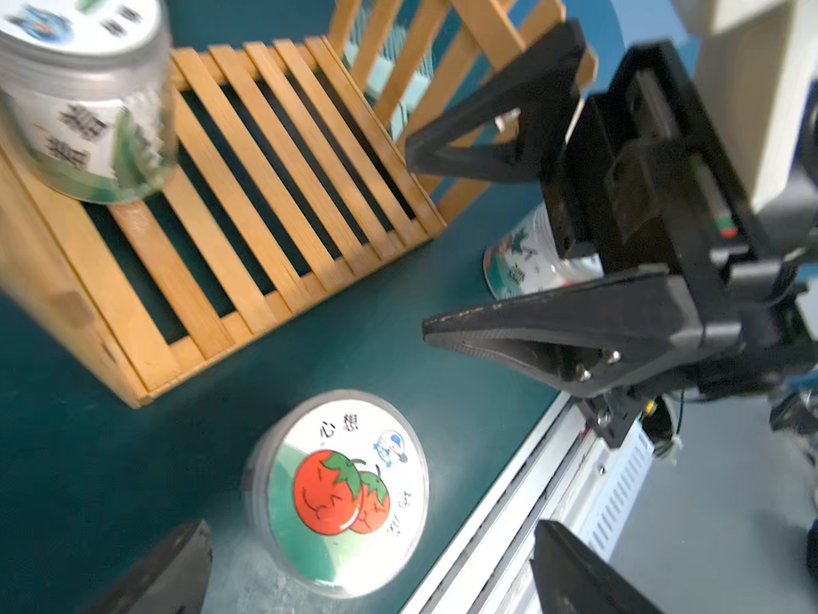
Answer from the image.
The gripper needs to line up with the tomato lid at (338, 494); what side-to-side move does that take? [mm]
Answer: Around 14 mm left.
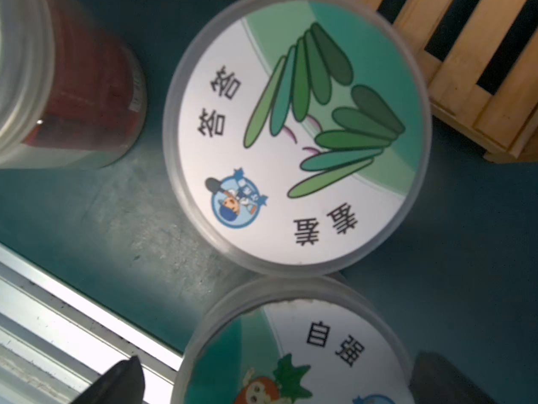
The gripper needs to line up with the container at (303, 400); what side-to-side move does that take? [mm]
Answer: Around 10 mm right.
